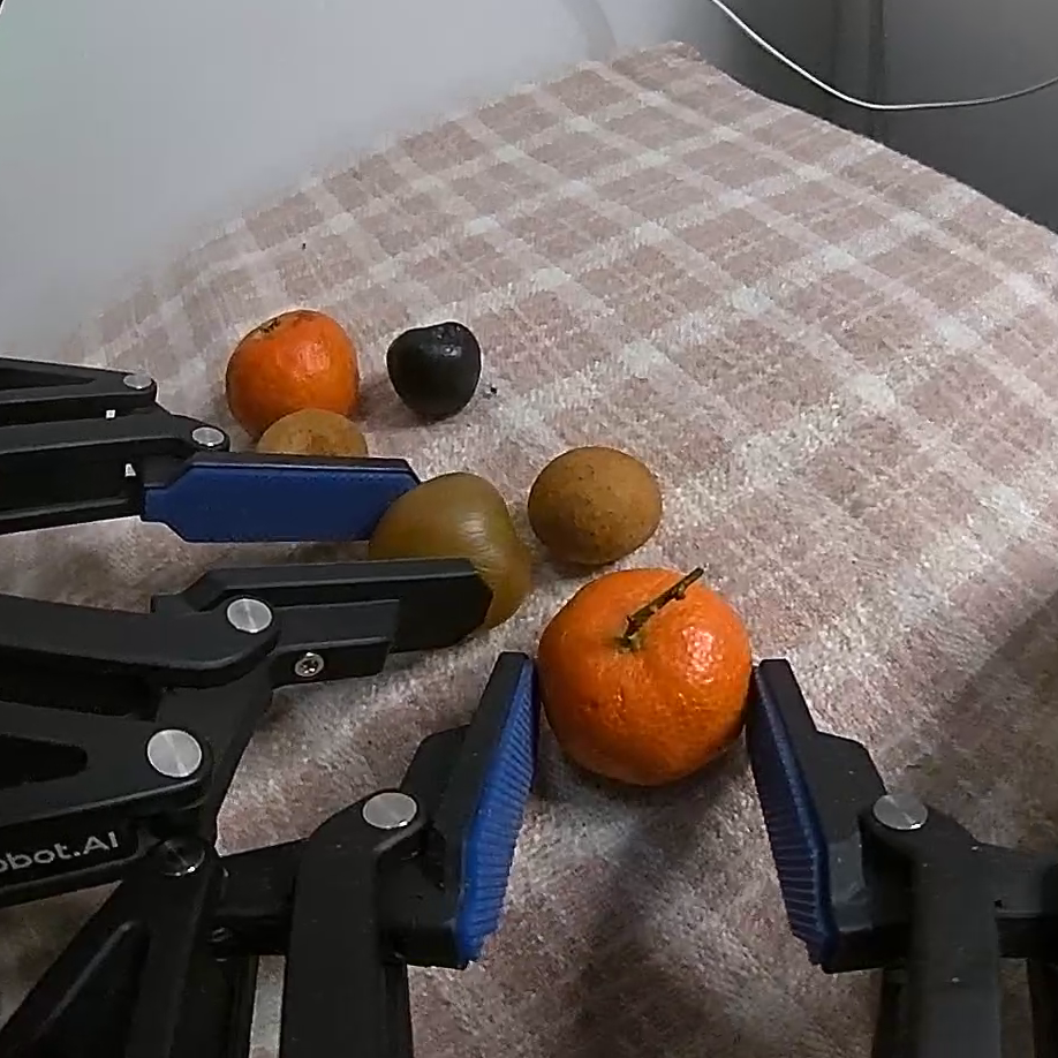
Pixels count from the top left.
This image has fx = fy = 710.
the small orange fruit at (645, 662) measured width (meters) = 0.034
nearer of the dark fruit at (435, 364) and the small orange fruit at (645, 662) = small orange fruit
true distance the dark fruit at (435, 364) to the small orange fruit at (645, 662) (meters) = 0.106
